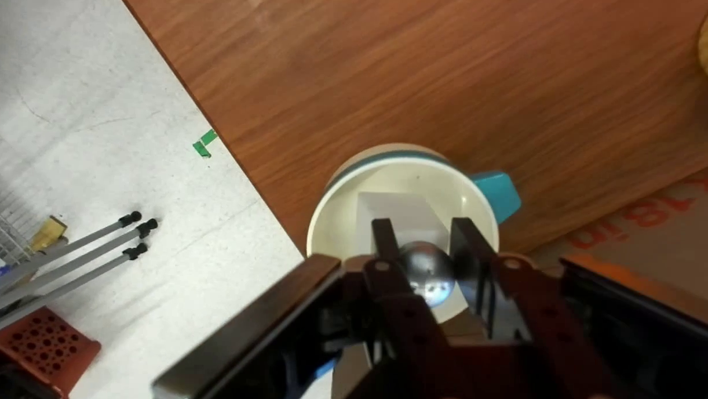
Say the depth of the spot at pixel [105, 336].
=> Approx. 51.0 inches.
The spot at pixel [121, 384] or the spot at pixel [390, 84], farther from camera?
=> The spot at pixel [121, 384].
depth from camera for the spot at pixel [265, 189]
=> Approx. 12.9 inches.
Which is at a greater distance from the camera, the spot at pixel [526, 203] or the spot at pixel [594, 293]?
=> The spot at pixel [526, 203].
